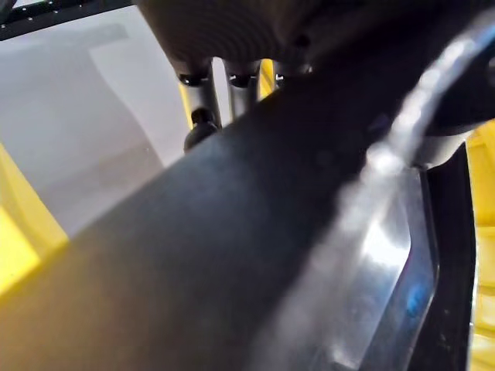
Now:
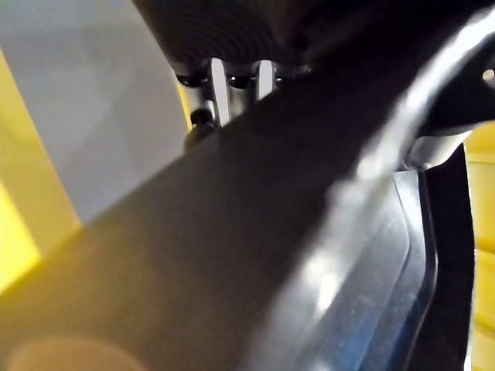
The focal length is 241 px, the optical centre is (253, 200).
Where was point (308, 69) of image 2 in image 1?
on the gripper
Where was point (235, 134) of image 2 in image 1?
on the gripper
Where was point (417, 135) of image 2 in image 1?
on the gripper
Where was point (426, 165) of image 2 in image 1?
on the gripper
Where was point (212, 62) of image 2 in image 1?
on the gripper
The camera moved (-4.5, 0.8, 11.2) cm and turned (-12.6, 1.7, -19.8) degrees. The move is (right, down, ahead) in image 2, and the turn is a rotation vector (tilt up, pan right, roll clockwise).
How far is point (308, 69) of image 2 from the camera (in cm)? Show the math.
Same point in image 1: it moves with the camera, so can't triangulate
Depth ≈ 5.5 cm
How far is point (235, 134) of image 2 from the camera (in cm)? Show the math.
Same point in image 1: it moves with the camera, so can't triangulate
Depth ≈ 5.9 cm
